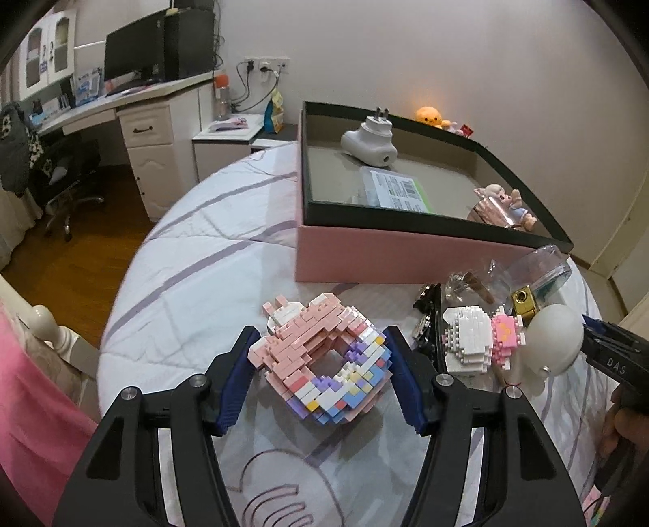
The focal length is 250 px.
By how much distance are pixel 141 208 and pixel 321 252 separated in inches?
62.03

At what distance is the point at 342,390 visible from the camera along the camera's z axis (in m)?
0.086

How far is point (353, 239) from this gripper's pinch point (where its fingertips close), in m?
0.053

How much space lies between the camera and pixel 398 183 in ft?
0.619

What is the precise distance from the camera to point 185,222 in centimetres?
17.8

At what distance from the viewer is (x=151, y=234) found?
0.557 ft

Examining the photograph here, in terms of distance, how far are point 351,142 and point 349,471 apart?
296 millimetres

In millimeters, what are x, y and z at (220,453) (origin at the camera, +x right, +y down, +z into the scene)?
(-45, 85, 83)

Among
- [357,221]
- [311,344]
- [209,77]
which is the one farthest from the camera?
[209,77]

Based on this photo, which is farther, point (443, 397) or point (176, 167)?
point (176, 167)

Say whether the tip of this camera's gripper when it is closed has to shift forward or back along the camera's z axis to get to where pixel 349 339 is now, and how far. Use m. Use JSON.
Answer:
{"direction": "back", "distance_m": 0.027}

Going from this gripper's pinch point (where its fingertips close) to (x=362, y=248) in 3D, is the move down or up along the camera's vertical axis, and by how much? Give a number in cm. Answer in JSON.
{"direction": "up", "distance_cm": 4.5}

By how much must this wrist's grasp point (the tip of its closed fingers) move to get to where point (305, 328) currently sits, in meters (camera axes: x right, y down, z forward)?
(-0.005, -0.010, -0.031)

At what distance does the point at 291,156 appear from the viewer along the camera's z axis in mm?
274

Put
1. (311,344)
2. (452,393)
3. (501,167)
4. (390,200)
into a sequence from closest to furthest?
(452,393), (311,344), (390,200), (501,167)

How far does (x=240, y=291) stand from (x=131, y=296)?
7.7cm

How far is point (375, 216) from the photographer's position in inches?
4.95

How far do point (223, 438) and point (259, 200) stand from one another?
18.0 cm

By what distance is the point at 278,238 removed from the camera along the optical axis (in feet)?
0.588

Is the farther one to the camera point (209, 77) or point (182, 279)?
point (209, 77)

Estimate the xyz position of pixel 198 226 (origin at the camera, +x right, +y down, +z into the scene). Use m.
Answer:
(-0.093, -0.032, 0.177)

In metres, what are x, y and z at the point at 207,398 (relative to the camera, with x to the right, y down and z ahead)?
(-0.037, 0.043, 0.068)

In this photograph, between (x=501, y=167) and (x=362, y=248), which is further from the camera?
(x=501, y=167)

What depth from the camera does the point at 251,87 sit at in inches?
41.83

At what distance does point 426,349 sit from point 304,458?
0.284ft

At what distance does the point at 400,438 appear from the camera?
0.098 metres

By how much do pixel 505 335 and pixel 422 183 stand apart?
0.212 metres
